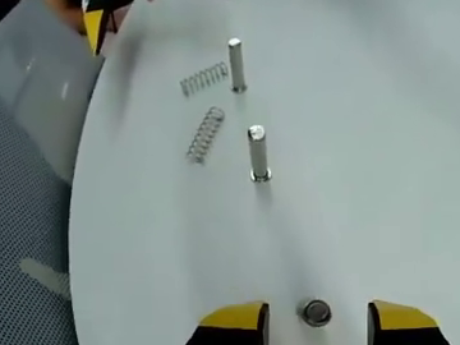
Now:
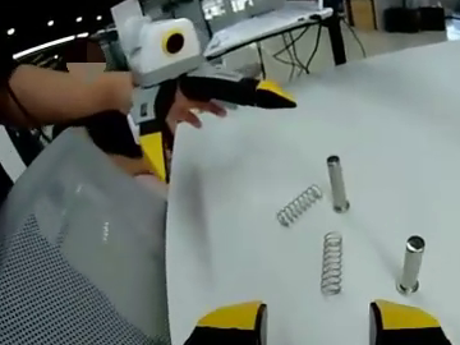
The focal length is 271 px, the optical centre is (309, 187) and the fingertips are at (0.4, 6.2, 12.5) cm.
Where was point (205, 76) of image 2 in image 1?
out of view
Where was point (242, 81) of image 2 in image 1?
out of view
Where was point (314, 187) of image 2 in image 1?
[223, 65]
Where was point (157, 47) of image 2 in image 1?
out of view
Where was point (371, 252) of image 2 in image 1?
[245, 136]
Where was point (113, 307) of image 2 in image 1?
[41, 154]
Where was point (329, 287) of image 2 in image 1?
[194, 154]
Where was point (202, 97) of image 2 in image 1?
out of view
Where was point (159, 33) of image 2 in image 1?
out of view
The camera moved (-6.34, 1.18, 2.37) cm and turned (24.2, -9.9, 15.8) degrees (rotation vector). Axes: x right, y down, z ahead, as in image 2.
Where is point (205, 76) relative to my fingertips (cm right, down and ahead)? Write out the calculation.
Same point in image 1: out of view, so can't triangulate
Estimated depth ~ 26.8 cm
Right of the camera ~ -11.6 cm
Down from the camera ~ -12.4 cm
Offset = (right, down, depth) - fingertips = (-11.6, -12.4, 26.8) - (0.4, 6.2, 12.5) = (-12.0, -18.6, 14.3) cm
Between the fingers? no
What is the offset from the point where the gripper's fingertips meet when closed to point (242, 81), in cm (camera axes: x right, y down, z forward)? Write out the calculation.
Same point in image 1: out of view, so can't triangulate
Estimated depth ~ 27.8 cm
Right of the camera ~ -7.4 cm
Down from the camera ~ -11.8 cm
Offset = (right, down, depth) - fingertips = (-7.4, -11.8, 27.8) - (0.4, 6.2, 12.5) = (-7.8, -18.0, 15.3) cm
Between the fingers? no
